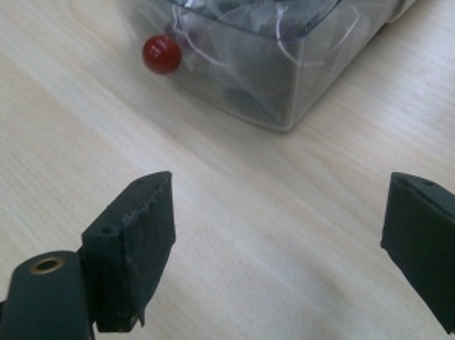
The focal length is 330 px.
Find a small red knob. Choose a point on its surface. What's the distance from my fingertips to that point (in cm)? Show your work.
Where the fingertips would meet: pixel (274, 188), depth ≈ 11.2 cm
Small red knob: pixel (162, 51), depth ≈ 14.5 cm
Forward = object depth − fingertip depth = 14.5 − 11.2 = 3.3 cm
Right of the fingertips ≈ -4.6 cm
Down from the fingertips ≈ -5.8 cm
Total distance = √(forward² + right² + down²) = √(3.3² + (-4.6)² + (-5.8)²) = 8.1 cm
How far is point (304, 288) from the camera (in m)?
0.128
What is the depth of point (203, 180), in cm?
15.1
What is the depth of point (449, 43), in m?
0.230
